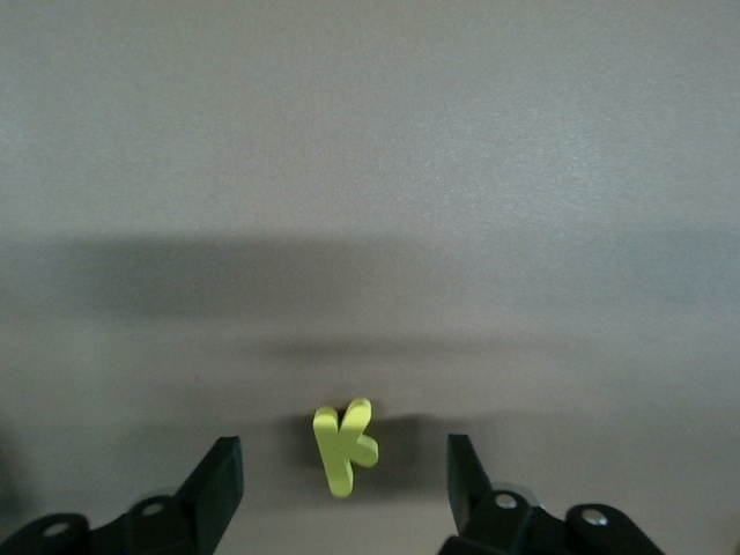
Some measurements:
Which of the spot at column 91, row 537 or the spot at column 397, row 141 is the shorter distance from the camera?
spot at column 91, row 537
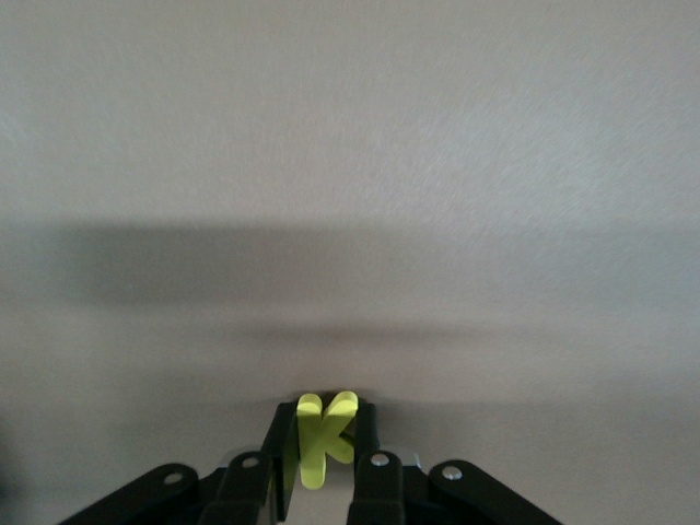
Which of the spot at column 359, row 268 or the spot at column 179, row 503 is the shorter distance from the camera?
spot at column 179, row 503
